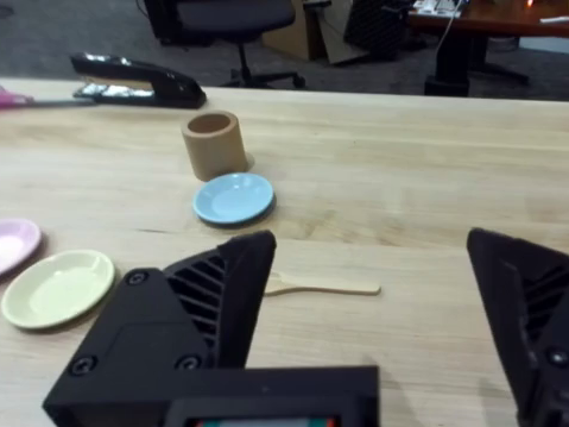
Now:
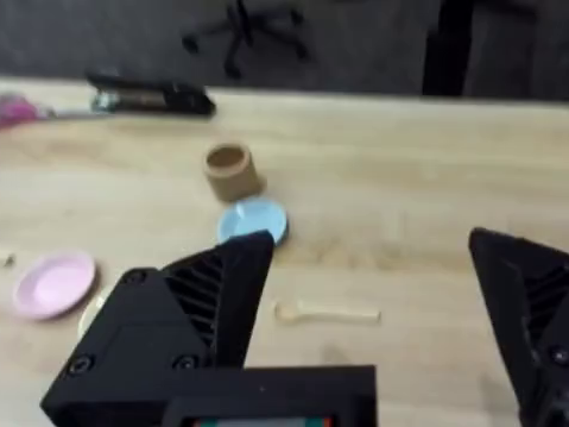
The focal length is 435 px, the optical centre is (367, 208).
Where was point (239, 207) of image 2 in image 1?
[221, 181]
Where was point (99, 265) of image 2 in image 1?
[46, 234]
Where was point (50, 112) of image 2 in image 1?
[28, 99]
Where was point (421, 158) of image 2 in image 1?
[425, 142]
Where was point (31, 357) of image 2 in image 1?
out of view
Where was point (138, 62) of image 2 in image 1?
hidden
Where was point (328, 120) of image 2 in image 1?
[325, 111]
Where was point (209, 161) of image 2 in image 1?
[190, 125]
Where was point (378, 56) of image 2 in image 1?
hidden
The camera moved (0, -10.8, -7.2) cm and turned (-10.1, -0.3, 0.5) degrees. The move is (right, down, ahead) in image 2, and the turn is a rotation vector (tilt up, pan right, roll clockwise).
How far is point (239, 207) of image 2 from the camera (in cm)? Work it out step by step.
Same point in image 1: (221, 181)
Lens distortion: small
With the camera's turn undone = (221, 181) rotated by (10.1, 0.3, -0.5) degrees = (219, 104)
Shift in y = 104 - 207 = -103 px
Pixels from centre = 104 - 208 = -104 px
Depth = (focal length · move down - pixels from centre · move ahead) / shift = (435 · (-10.8) - (-104) · (-7.2)) / (-103) = (-4698 - 748.8) / (-103) = -5446.8 / (-103) = 52.9 cm
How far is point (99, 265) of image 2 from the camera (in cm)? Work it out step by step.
Same point in image 1: (46, 234)
Lens distortion: small
With the camera's turn undone = (46, 234) rotated by (10.1, 0.3, -0.5) degrees = (48, 160)
Shift in y = 160 - 265 = -105 px
Pixels from centre = 160 - 208 = -48 px
Depth = (focal length · move down - pixels from centre · move ahead) / shift = (435 · (-10.8) - (-48) · (-7.2)) / (-105) = (-4698 - 345.6) / (-105) = -5043.6 / (-105) = 48.0 cm
